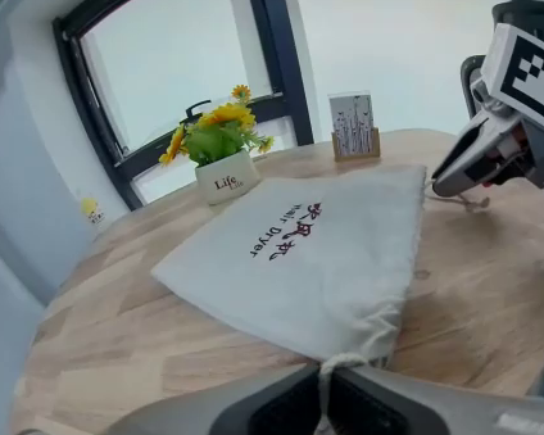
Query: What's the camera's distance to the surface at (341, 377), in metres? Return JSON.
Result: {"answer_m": 0.062}
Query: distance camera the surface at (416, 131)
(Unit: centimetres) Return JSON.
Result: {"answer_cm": 57.3}
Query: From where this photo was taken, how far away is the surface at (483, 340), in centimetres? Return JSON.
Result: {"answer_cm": 6.0}
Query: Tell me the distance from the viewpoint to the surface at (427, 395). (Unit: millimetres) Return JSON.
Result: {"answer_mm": 37}
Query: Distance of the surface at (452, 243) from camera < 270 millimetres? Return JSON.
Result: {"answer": true}
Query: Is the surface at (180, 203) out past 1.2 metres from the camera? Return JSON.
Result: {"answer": false}
